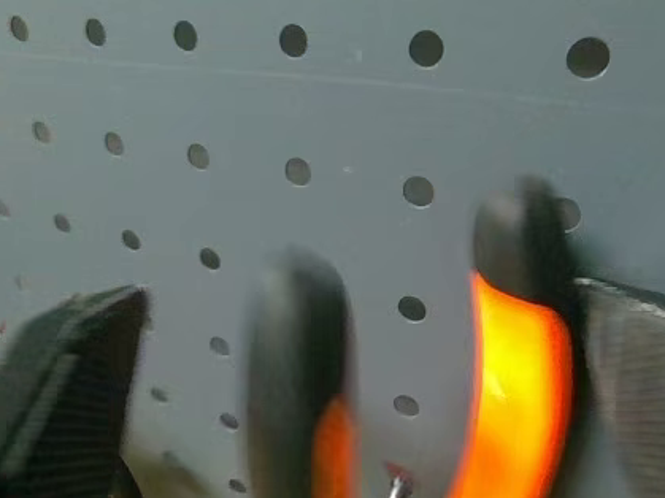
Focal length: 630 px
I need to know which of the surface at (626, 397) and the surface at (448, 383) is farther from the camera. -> The surface at (448, 383)
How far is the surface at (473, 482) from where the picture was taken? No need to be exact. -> 12 cm
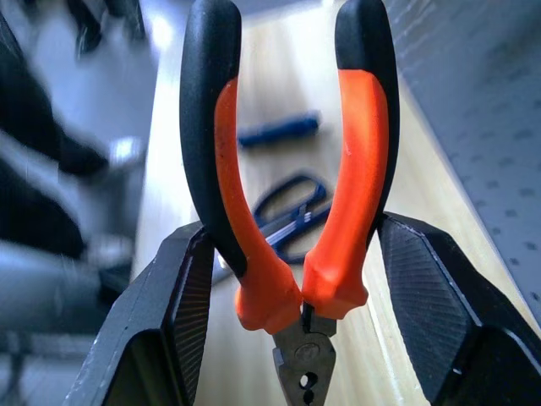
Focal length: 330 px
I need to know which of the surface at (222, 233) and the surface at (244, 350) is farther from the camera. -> The surface at (244, 350)
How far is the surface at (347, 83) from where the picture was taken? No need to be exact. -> 8 cm
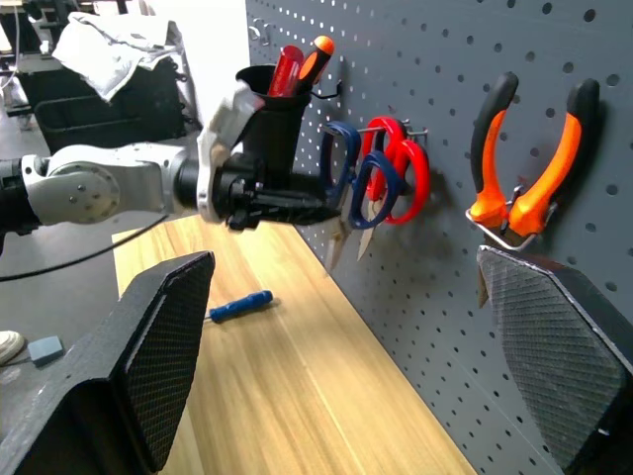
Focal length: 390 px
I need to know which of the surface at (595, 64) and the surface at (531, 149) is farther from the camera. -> The surface at (531, 149)
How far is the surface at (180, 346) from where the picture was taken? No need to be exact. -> 8 cm
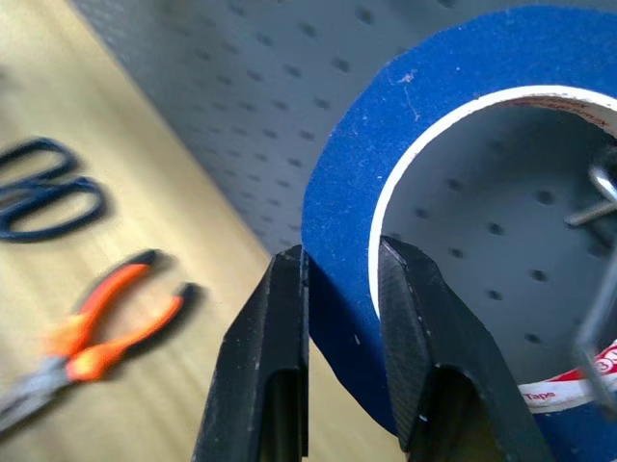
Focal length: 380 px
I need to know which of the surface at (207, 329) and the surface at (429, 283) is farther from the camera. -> The surface at (207, 329)
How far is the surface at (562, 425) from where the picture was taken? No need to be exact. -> 9 cm
